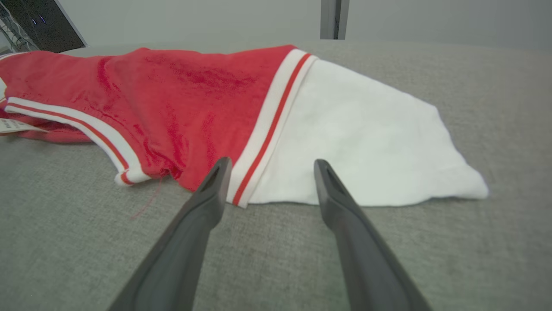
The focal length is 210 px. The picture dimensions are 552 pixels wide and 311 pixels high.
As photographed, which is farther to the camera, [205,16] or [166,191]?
[205,16]

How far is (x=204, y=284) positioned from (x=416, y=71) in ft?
0.771

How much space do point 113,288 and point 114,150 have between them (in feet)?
0.296

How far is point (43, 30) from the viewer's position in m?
1.298

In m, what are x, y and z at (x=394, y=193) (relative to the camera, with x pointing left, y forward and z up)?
(-0.060, 0.106, -0.020)

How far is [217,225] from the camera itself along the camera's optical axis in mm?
109

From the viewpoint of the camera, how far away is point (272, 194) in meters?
0.113

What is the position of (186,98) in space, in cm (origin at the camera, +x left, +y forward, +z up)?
(6.2, 14.6, 3.8)

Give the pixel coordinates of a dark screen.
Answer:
[38, 24]

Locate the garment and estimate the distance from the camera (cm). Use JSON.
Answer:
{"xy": [185, 95], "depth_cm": 14.7}

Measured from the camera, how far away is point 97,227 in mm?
118

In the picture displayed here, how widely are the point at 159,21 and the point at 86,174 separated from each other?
2.386ft

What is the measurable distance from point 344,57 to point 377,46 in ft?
0.191

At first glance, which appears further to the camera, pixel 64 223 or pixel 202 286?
pixel 64 223

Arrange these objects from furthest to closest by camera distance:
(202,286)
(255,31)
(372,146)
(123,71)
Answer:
1. (255,31)
2. (123,71)
3. (372,146)
4. (202,286)

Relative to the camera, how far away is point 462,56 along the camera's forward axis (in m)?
0.214

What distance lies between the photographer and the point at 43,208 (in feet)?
0.431

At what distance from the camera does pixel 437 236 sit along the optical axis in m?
0.094

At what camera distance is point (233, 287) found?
9.1 cm
